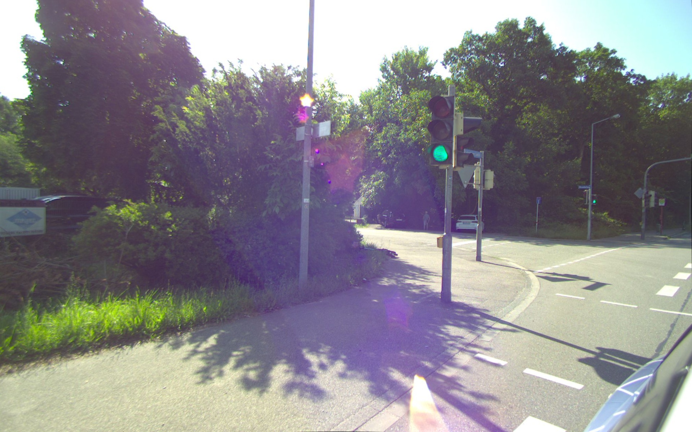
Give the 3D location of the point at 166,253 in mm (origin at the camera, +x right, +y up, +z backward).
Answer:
(-2865, -658, -5864)

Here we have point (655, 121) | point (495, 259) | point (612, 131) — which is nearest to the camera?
point (495, 259)

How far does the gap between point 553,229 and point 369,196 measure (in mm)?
13938

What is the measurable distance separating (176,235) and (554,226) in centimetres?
2986

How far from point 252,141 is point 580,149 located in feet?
148

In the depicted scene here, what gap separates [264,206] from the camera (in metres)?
7.97

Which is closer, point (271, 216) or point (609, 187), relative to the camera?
point (271, 216)

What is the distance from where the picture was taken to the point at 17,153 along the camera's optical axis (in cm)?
1207

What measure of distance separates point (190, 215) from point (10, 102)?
33.3 feet

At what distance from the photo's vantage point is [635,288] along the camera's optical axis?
744cm

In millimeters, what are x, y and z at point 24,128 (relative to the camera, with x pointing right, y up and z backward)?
(-10915, 2769, -12337)

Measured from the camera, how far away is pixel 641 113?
41.5 metres

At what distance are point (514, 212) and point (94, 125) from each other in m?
30.1

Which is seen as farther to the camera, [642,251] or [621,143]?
[621,143]

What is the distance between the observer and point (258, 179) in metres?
8.28

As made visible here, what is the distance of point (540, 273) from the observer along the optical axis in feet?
30.4

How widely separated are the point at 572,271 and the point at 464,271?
119 inches

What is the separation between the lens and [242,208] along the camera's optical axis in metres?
8.48

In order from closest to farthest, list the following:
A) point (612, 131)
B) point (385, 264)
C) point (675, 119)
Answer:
1. point (385, 264)
2. point (612, 131)
3. point (675, 119)

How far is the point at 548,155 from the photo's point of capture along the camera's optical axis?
114ft

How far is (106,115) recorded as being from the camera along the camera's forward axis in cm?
1130

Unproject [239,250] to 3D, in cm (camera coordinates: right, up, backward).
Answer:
(-191, -69, -672)

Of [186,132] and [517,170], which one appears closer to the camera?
[186,132]
